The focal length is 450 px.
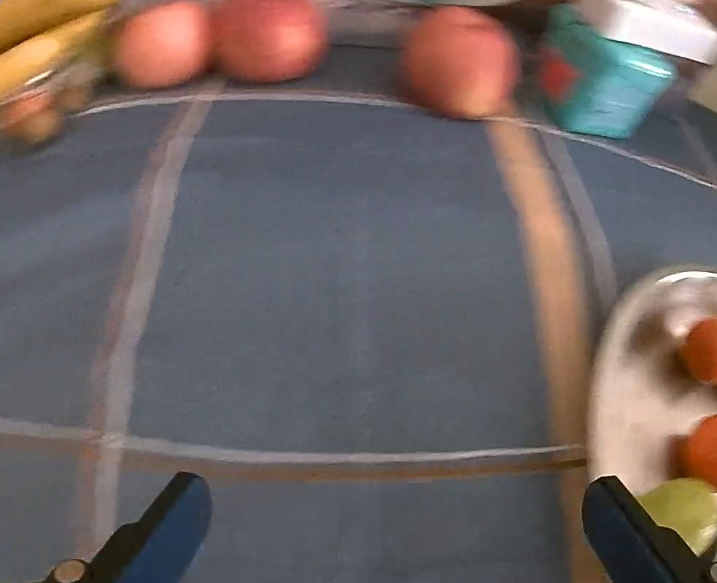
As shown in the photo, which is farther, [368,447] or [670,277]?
[670,277]

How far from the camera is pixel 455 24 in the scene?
0.244 meters

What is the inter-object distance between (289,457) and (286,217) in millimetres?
117

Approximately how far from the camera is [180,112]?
0.265 m

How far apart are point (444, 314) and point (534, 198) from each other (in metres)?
0.101

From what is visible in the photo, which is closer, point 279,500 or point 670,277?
point 279,500

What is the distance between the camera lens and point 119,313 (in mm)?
189

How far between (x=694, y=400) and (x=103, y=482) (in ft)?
0.974

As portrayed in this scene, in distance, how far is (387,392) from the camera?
182 millimetres

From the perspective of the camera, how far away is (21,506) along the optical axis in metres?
0.137

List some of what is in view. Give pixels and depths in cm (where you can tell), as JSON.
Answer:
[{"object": "bowl", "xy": [619, 400]}, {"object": "blue cloth", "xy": [327, 283], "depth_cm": 20.6}]

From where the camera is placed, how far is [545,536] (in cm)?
15.4

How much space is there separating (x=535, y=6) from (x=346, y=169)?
0.228 meters

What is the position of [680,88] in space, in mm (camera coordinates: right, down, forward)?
(309, -213, 326)

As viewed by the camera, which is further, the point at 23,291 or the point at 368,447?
the point at 23,291

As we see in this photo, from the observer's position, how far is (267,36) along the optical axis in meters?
0.254

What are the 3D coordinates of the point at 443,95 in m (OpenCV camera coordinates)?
(0.052, -0.127, 0.266)

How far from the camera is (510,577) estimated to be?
0.144 meters
